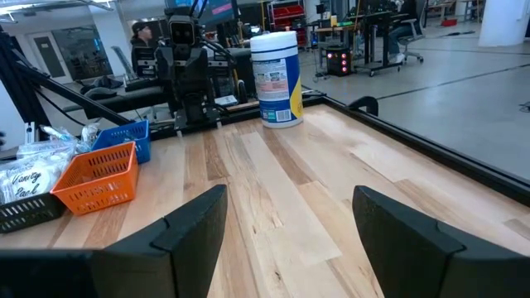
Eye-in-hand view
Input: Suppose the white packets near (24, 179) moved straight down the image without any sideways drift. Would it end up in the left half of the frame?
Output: Yes.
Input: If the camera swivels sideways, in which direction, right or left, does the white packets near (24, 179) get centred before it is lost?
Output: Left.
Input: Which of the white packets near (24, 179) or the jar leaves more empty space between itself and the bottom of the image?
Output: The jar.
